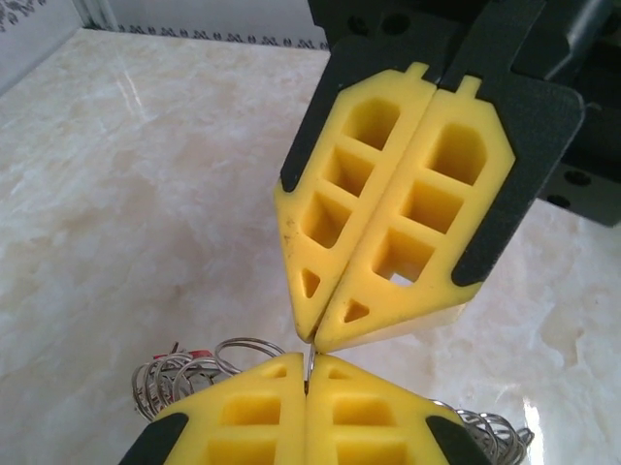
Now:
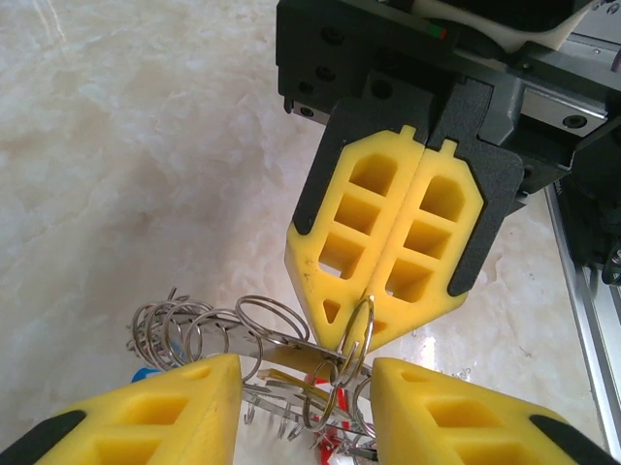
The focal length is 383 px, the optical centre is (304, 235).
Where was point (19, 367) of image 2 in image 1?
[47, 449]
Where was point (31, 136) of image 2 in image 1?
[88, 213]
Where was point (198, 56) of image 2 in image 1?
[242, 124]
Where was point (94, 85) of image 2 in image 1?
[146, 161]
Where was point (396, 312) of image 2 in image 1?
moved
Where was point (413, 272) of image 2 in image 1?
moved
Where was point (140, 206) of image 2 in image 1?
[174, 279]
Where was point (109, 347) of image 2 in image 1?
[130, 431]
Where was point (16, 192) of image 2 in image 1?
[68, 268]
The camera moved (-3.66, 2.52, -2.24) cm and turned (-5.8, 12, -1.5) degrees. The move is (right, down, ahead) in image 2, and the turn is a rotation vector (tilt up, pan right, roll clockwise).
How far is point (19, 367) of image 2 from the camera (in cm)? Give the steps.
Match in image 1: (47, 449)
Lens distortion: small
With the camera's turn undone = (47, 449) rotated by (5.8, -12, 1.5) degrees = (-77, 426)
Shift in x = -77 - 19 = -96 px
Pixels from centre = -77 - 304 = -381 px
Depth = (focal length × move right - pixels from centre × move ahead) / shift = (383 × (-3.66) - (-381) × (-2.24)) / (-96) = (-1401.78 - 853.44) / (-96) = -2255.22 / (-96) = 23.5 cm
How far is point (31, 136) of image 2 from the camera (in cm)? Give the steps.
Match in image 1: (88, 213)
Lens distortion: small
With the camera's turn undone = (88, 213) rotated by (5.8, -12, 1.5) degrees = (-37, 159)
Shift in x = -37 - 31 = -68 px
Pixels from centre = -37 - 304 = -341 px
Depth = (focal length × move right - pixels from centre × move ahead) / shift = (383 × (-3.66) - (-341) × (-2.24)) / (-68) = (-1401.78 - 763.84) / (-68) = -2165.62 / (-68) = 31.8 cm
